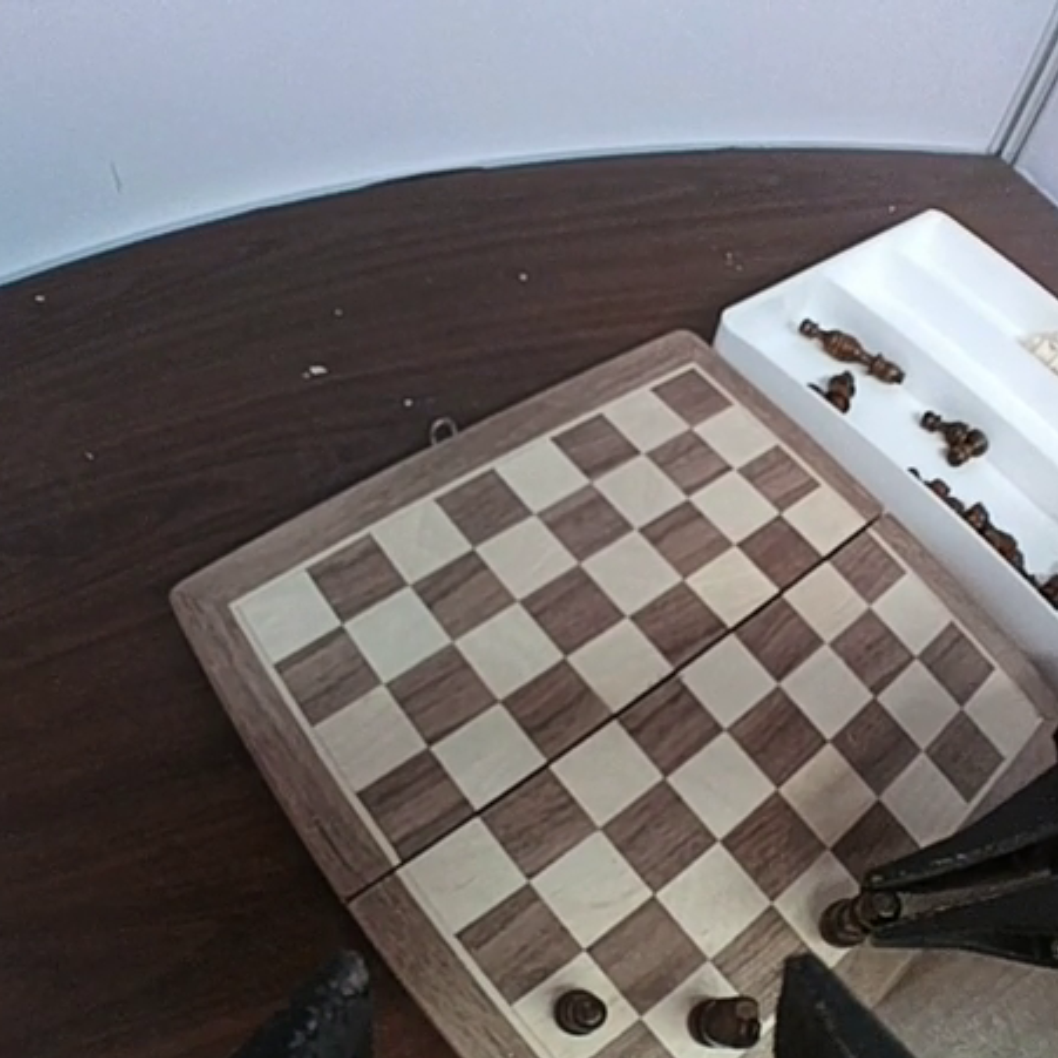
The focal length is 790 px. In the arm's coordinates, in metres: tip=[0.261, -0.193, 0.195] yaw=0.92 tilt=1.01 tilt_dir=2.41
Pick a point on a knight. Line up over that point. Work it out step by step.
Knight: at (726, 1026)
Where the gripper would land: (514, 1023)
Gap right in the picture ≈ 0.062 m
Gap up in the picture ≈ -0.002 m
Picture right, in the arm's axes = (cos(yaw), sin(yaw)) = (cos(0.92), sin(0.92)) = (0.606, 0.796)
Picture up, in the arm's axes = (-sin(yaw), cos(yaw)) = (-0.796, 0.606)
Move = gap right * picture right + gap up * picture up = 0.062 * (0.606, 0.796) + (-0.002) * (-0.796, 0.606) = (0.039, 0.048) m
New position = tip + move = (0.261, -0.193) + (0.039, 0.048) = (0.300, -0.145) m
Distance to move = sqrt(0.039^2 + 0.048^2) = 0.062 m
Already lined up (within 0.02 m)? 0.062 >= 0.02, so no
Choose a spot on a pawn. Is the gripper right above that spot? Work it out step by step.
Pawn: at (578, 1012)
Where the gripper would land: (514, 1023)
Gap right in the picture ≈ 0.021 m
Gap up in the picture ≈ 0.004 m
Picture right, in the arm's axes = (cos(yaw), sin(yaw)) = (cos(0.92), sin(0.92)) = (0.606, 0.796)
Picture up, in the arm's axes = (-sin(yaw), cos(yaw)) = (-0.796, 0.606)
Move = gap right * picture right + gap up * picture up = 0.021 * (0.606, 0.796) + 0.004 * (-0.796, 0.606) = (0.010, 0.019) m
New position = tip + move = (0.261, -0.193) + (0.010, 0.019) = (0.271, -0.174) m
Distance to move = sqrt(0.010^2 + 0.019^2) = 0.021 m
Lined up (within 0.02 m)? 0.021 >= 0.02, so no
